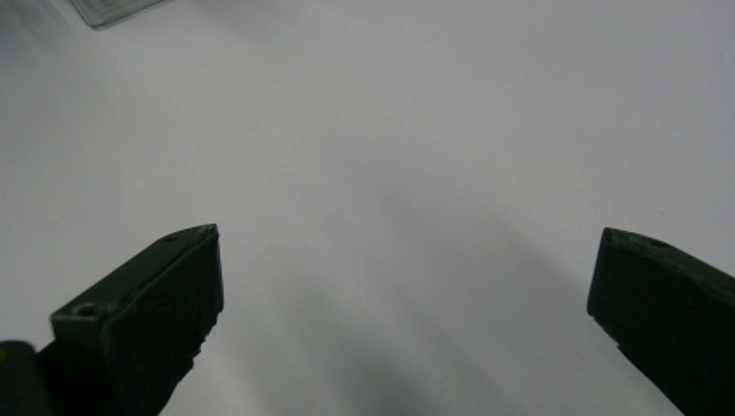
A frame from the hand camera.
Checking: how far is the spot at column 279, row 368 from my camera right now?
Roughly 13.8 cm from the viewpoint.
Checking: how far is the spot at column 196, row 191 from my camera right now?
Roughly 18.7 cm from the viewpoint.
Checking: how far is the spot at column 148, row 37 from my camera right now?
Roughly 26.8 cm from the viewpoint.
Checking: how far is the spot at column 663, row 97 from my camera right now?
Roughly 20.1 cm from the viewpoint.
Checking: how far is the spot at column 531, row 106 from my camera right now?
Roughly 20.4 cm from the viewpoint.
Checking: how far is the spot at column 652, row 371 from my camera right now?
Roughly 7.5 cm from the viewpoint.
